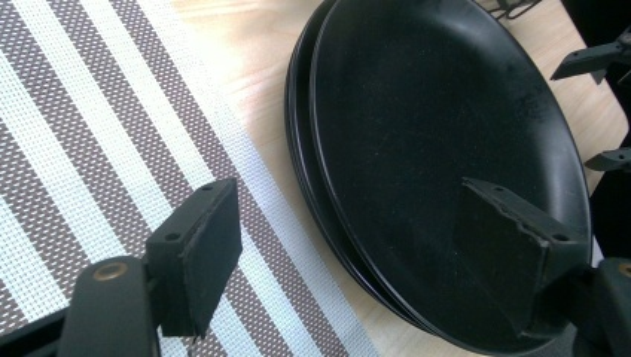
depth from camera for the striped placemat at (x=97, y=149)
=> 0.129 m
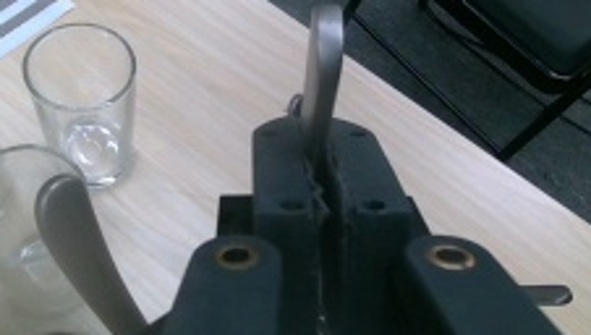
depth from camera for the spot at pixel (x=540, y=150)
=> 1.415 m
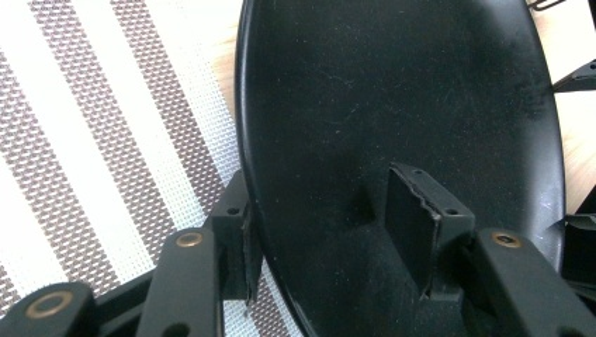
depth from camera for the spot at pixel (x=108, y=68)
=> 0.105 m
